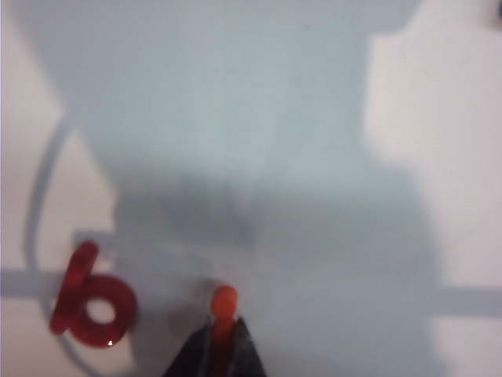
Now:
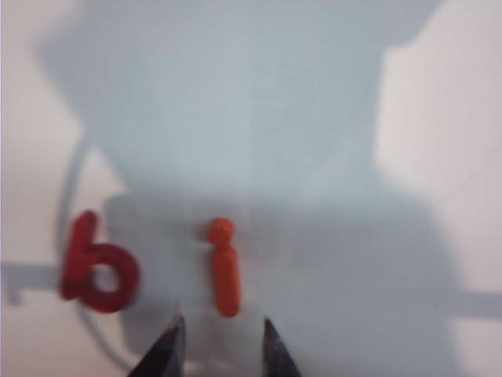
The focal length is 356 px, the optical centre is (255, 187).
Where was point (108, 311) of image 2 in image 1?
[102, 346]
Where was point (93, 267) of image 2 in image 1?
[89, 299]
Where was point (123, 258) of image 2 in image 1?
[121, 291]
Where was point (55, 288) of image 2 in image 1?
[46, 318]
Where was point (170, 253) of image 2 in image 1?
[171, 287]
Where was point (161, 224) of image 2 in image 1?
[164, 258]
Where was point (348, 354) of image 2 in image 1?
out of view
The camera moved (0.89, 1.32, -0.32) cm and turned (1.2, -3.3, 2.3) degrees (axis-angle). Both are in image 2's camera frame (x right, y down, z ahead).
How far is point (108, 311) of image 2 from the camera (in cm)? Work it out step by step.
Same point in image 1: (102, 346)
Lens distortion: small
Corrected for the turn = (102, 346) rotated by (-1.2, 3.3, -2.3) degrees = (131, 357)
Parallax in y = 357 − 311 = 46 px
Pixels from centre = 357 − 187 = 170 px
Depth = (focal length × move down − pixels from centre × move ahead) ÷ parallax = (356 × 1.32 − 170 × (-0.32)) ÷ 46 = (469.92 − (-54.4)) ÷ 46 = 524.32 ÷ 46 = 11.4 cm
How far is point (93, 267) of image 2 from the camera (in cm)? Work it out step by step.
Same point in image 1: (89, 299)
Lens distortion: small
Corrected for the turn = (89, 299) rotated by (-1.2, 3.3, -2.3) degrees = (117, 310)
Parallax in y = 310 − 267 = 43 px
Pixels from centre = 310 − 187 = 123 px
Depth = (focal length × move down − pixels from centre × move ahead) ÷ parallax = (356 × 1.32 − 123 × (-0.32)) ÷ 43 = (469.92 − (-39.36)) ÷ 43 = 509.28 ÷ 43 = 11.8 cm
